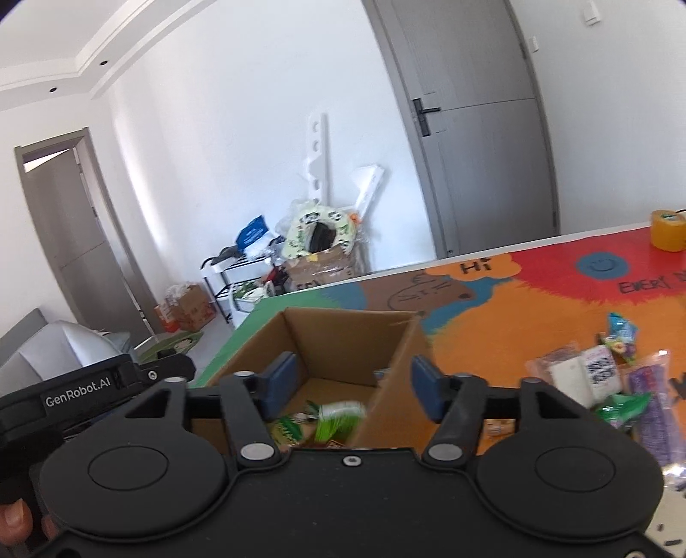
Estimate how far from the lens pixel (229, 383) is. (Unit: meters) Use a full sentence.
From the viewpoint of this photo, pixel (229, 383) is 0.09 meters away.
In three-dimensional space, how far apart are pixel (139, 122) and the box near (343, 339), in meters? Use a full sentence.
Going straight from pixel (139, 122) to the box near (343, 339) covers 2.65 meters.
Which of pixel (203, 255) and the box near (343, 339) is at the greater distance from the camera? Use a full sentence.
In this photo, of pixel (203, 255) and the box near (343, 339), the more distant one is pixel (203, 255).
is the camera less than 0.8 meters away from pixel (139, 122)
Reply YES or NO.
NO
Is pixel (334, 386) less than 0.83 meters away from where the picture was taken? Reply YES or NO.
YES
